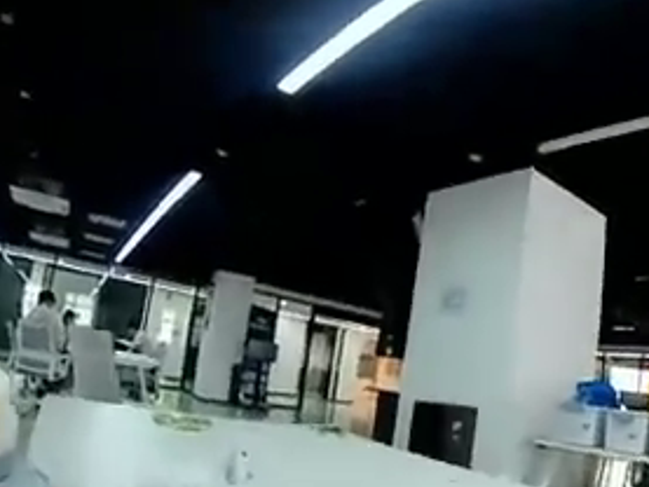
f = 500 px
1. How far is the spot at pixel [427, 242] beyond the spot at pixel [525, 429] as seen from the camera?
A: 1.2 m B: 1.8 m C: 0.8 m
A
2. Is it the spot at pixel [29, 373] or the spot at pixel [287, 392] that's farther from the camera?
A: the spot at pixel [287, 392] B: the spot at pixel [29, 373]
A
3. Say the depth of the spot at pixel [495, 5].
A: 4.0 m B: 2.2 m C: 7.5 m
B
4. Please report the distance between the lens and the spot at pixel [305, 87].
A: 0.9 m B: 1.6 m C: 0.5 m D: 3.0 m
D
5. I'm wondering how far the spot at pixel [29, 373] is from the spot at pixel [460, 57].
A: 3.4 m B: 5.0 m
B
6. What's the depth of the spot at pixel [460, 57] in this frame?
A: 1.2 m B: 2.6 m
B
